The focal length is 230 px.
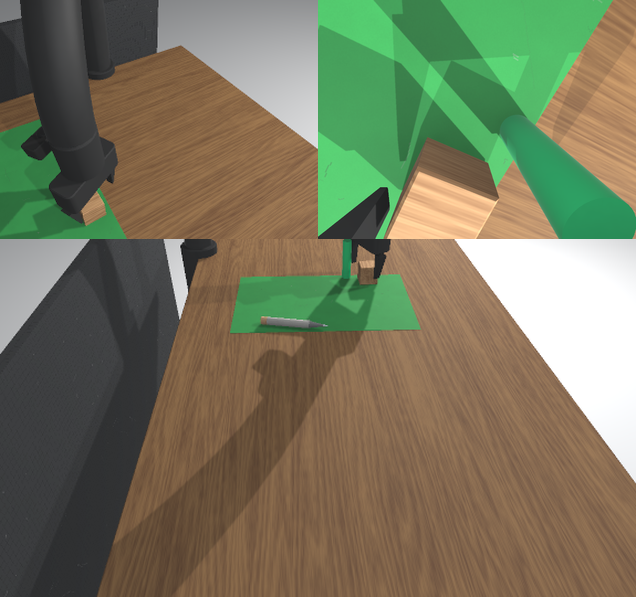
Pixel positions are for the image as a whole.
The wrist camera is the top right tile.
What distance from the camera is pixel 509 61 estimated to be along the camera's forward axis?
130mm

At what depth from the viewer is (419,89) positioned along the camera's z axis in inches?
5.09

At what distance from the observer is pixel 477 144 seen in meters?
0.14

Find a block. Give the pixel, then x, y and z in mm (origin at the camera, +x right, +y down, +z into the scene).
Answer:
[443, 196], at (-15, 34, 103)

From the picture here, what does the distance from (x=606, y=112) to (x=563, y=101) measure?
30 millimetres

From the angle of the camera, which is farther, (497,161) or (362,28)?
(497,161)

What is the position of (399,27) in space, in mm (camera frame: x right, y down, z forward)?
(-40, -47, 120)

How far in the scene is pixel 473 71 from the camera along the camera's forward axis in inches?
5.10

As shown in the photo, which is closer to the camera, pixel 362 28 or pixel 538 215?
pixel 362 28

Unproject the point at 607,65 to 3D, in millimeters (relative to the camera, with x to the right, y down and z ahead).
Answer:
(76, -32, 136)

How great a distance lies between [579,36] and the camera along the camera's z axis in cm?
13.0

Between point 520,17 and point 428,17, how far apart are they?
0.157ft

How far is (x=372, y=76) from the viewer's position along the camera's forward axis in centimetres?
12.5

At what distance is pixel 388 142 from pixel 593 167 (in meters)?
0.13

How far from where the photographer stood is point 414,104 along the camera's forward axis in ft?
0.43

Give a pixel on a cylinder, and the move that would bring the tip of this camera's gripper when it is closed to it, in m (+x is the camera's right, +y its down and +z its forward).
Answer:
(565,186), offset (0.029, -0.023, -0.061)

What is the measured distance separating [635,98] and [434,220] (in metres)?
0.14

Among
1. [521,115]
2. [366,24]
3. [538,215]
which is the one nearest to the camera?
[366,24]

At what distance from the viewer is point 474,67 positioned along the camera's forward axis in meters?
0.13
